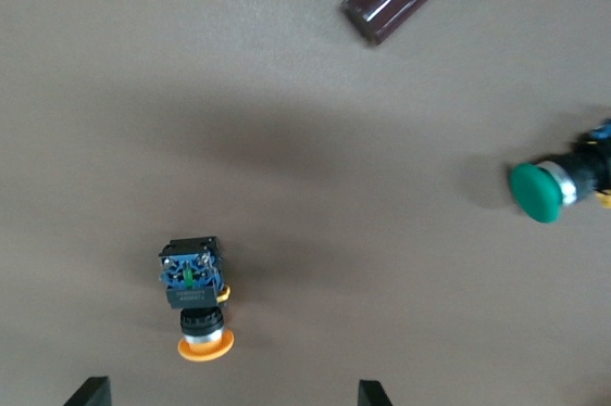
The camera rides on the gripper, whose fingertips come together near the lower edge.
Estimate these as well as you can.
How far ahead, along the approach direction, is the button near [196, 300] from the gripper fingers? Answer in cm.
10.8
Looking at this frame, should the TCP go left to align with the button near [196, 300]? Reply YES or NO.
YES
